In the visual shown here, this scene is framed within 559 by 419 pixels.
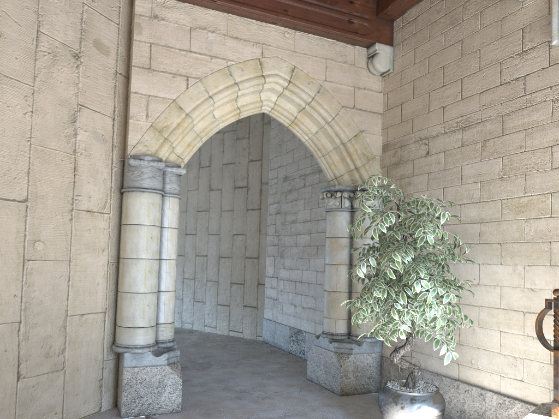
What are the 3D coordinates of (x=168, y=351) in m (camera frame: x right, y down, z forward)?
(-0.80, 0.86, 3.49)

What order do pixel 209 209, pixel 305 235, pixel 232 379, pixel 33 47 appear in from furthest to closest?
pixel 209 209
pixel 305 235
pixel 232 379
pixel 33 47

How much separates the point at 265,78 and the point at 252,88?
12cm

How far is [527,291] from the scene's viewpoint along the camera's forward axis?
9.33ft

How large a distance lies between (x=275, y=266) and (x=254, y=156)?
160cm

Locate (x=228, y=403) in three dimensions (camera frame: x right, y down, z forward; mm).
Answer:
(-378, 1275, 3583)

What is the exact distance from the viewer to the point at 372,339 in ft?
13.2

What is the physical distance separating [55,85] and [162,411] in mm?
2216

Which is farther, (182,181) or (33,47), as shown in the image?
(182,181)

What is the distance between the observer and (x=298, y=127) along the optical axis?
411 centimetres

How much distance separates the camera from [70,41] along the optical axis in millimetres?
3050

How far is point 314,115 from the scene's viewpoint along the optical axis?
159 inches

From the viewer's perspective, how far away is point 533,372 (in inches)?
109

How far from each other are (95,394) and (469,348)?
2.52 metres

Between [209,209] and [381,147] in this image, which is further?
[209,209]

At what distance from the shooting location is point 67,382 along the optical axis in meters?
3.04

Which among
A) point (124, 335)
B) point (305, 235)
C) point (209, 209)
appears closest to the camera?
point (124, 335)

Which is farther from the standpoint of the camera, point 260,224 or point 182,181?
point 182,181

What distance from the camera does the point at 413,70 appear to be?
12.8 feet

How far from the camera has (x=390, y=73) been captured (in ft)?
13.7

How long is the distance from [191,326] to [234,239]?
154 centimetres

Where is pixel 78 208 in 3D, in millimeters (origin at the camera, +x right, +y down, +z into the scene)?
(-1294, -151, 3118)

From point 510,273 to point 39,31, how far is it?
3166 mm
